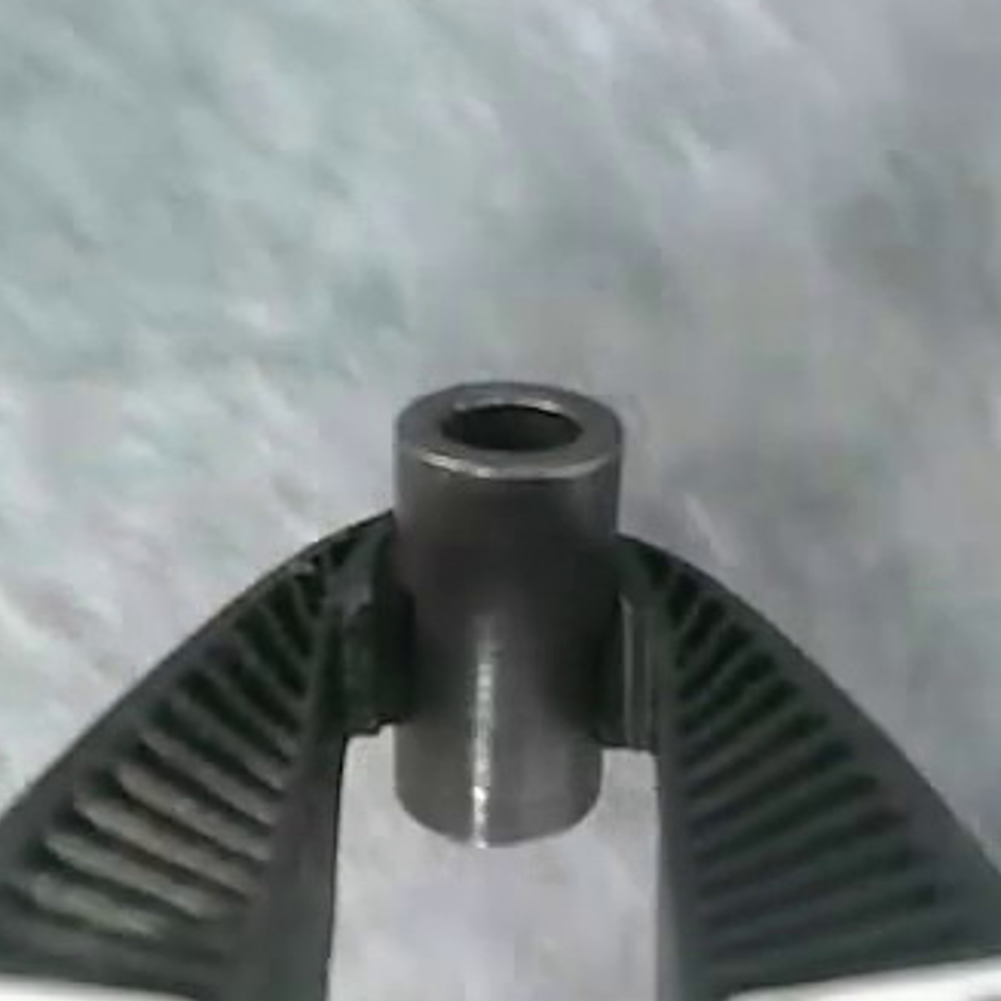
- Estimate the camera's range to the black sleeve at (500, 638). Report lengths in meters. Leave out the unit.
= 0.113
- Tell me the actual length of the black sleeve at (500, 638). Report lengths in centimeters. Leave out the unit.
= 3.9
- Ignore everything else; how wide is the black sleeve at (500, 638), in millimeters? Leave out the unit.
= 18
